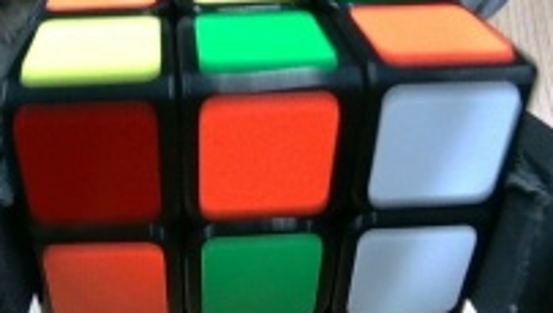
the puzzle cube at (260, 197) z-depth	3 in
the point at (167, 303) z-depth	3 in
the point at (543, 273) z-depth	3 in
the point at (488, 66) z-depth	3 in
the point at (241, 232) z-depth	3 in
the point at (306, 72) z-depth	3 in
